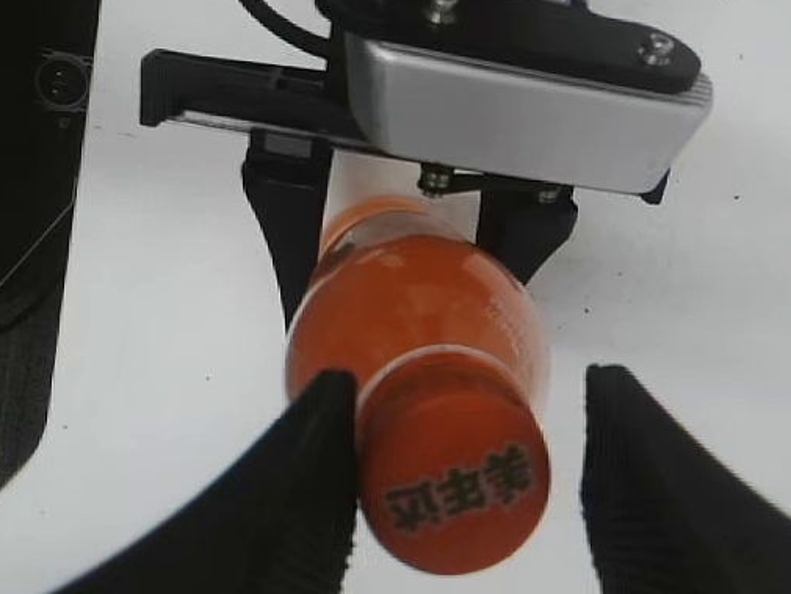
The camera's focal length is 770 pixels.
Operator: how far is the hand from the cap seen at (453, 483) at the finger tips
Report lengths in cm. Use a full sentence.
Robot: The distance from the fingertips to the cap seen at (453, 483) is 1 centimeter.
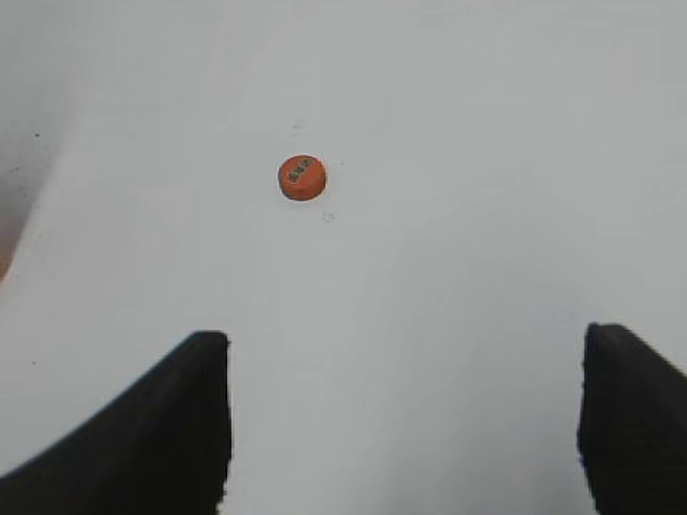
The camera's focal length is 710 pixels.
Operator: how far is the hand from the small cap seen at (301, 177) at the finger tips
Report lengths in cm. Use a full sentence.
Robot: The distance from the fingertips to the small cap seen at (301, 177) is 32 centimeters.
